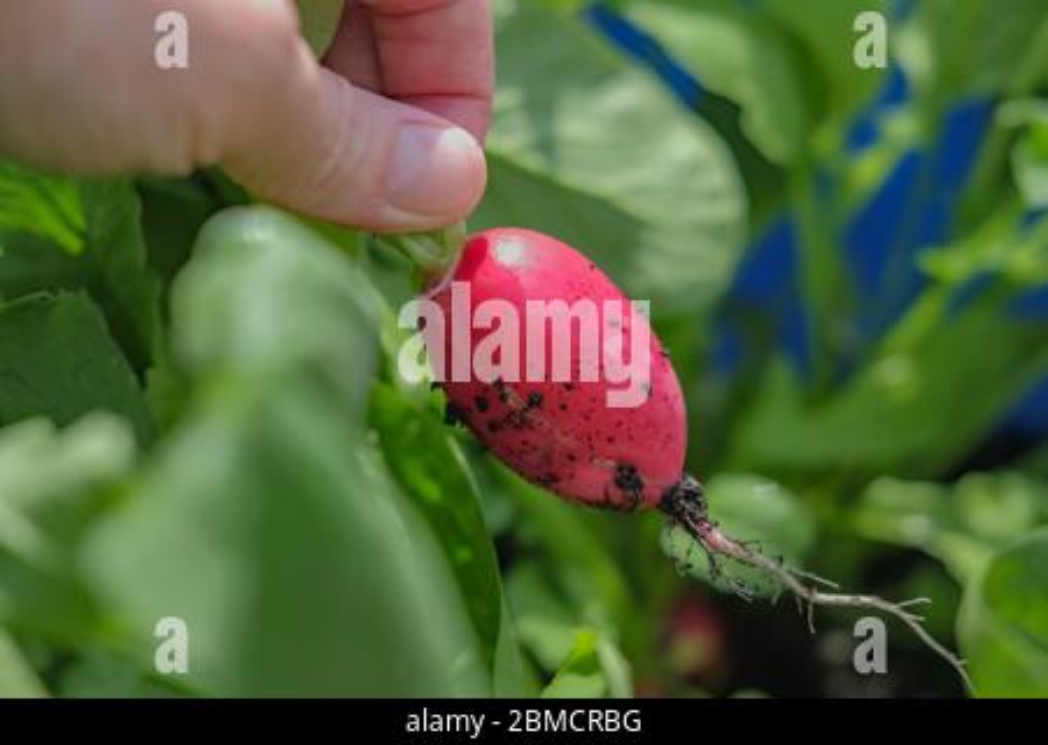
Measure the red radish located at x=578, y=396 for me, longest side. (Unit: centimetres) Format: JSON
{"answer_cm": 8.8}
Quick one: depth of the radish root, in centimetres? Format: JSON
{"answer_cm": 34.9}
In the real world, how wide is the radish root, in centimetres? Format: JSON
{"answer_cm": 0.4}
